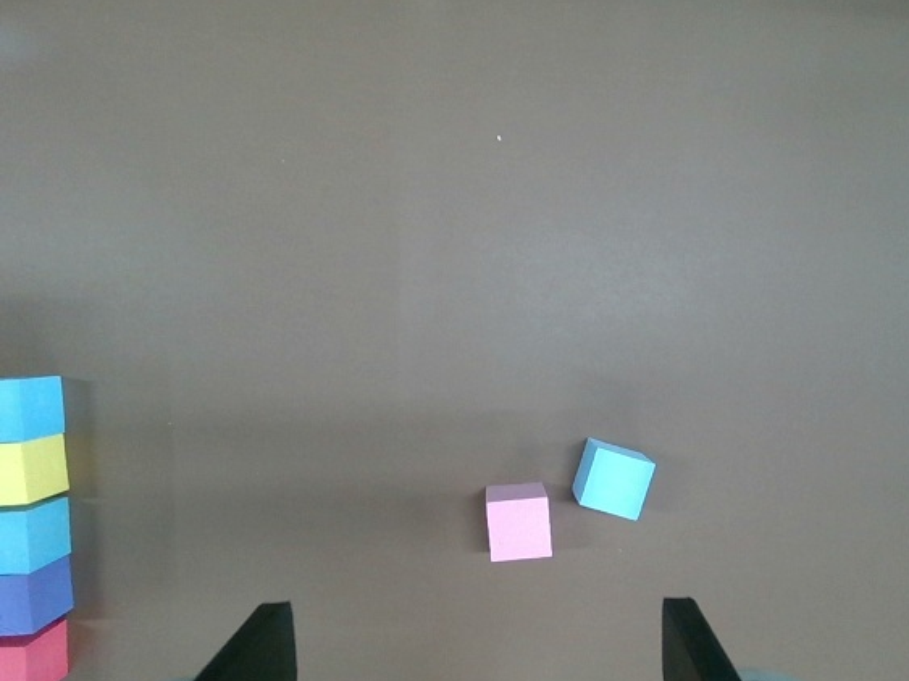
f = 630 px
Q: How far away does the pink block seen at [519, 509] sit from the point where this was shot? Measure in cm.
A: Somewhere near 60.6 centimetres.
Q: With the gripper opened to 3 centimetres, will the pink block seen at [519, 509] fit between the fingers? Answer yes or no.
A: No
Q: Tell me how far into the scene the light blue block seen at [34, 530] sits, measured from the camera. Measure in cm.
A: The camera is 59.9 centimetres from the light blue block seen at [34, 530].
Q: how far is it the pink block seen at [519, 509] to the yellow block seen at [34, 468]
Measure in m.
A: Roughly 0.471 metres in a straight line.
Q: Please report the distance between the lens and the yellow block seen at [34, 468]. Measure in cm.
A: It's about 60.0 centimetres away.
